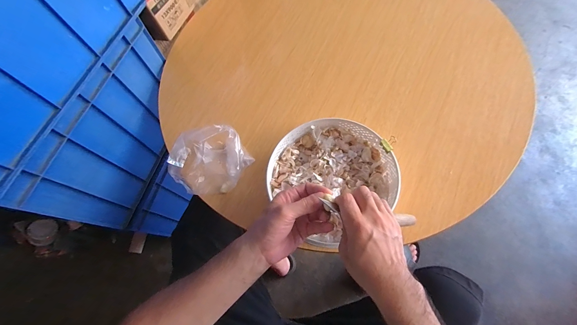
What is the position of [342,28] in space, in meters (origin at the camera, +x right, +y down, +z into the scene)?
(0.145, -0.357, 0.670)

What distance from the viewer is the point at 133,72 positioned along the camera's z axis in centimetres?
60.8

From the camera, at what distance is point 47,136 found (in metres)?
0.444

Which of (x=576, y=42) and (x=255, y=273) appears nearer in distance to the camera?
(x=255, y=273)

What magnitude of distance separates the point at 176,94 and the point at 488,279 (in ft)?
3.849

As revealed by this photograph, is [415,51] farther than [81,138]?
Yes

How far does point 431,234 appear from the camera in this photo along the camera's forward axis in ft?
1.495

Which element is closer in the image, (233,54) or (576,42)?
(233,54)

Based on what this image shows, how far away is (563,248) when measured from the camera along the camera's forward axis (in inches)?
35.63

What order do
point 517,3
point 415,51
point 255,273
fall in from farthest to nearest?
1. point 517,3
2. point 415,51
3. point 255,273

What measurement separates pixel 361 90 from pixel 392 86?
2.77 inches

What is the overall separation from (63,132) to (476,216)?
49.32 inches

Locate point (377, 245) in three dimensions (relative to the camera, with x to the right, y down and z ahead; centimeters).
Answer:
(10.6, 9.8, 29.9)

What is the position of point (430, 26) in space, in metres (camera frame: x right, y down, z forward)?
(0.362, -0.346, 0.640)

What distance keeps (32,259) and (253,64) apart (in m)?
1.143

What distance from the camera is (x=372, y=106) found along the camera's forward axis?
0.567 m

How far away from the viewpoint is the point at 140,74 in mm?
628

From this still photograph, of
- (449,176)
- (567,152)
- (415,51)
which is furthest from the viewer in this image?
(567,152)

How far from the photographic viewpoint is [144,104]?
0.656 meters

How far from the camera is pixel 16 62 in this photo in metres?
0.644

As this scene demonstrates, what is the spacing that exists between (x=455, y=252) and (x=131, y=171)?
1.090 m

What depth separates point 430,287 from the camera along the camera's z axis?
45.2 cm

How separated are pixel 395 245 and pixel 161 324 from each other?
12.61 inches
